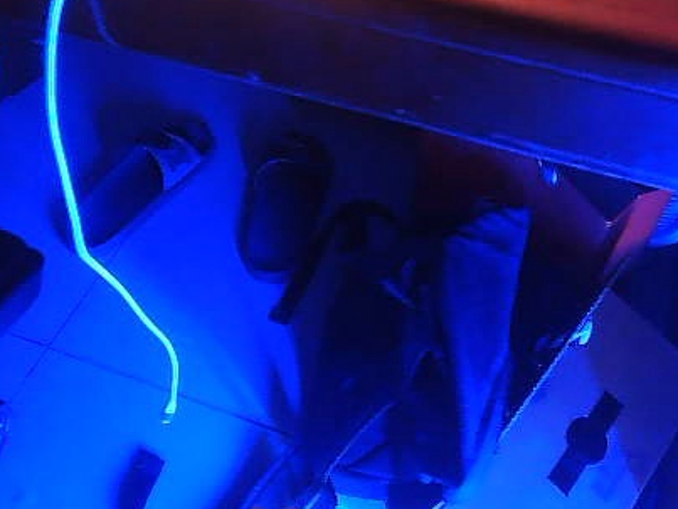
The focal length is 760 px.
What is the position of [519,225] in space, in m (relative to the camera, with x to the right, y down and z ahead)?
(0.186, -0.030, 0.784)

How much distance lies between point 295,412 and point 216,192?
0.416 m

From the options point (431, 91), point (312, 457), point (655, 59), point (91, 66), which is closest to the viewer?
point (655, 59)

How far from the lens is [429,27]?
10.17 inches

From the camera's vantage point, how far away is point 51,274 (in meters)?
1.132

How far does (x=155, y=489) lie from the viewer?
95.1cm

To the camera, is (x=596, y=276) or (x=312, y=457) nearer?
(x=596, y=276)

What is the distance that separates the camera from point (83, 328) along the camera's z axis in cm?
108.1

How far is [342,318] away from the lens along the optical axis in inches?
39.92

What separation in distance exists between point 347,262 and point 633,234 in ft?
1.435

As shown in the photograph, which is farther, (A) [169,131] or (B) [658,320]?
(A) [169,131]

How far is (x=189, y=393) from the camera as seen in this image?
1027 millimetres

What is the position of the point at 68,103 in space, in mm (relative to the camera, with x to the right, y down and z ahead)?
(-475, -266, 1340)

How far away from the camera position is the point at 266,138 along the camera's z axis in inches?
52.02

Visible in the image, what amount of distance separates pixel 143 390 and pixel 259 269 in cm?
23.8

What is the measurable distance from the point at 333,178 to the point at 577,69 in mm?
1028

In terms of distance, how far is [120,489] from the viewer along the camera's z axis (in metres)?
0.950

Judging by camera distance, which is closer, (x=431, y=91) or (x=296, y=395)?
(x=431, y=91)

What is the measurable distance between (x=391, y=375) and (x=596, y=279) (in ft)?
0.806

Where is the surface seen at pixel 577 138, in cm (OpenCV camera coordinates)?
(8.5, -4.1, 27.0)

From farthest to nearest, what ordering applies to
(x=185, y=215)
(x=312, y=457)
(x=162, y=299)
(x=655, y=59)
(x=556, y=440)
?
(x=185, y=215) → (x=162, y=299) → (x=312, y=457) → (x=556, y=440) → (x=655, y=59)

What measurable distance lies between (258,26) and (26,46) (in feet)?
3.844

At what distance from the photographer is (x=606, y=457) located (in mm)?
760
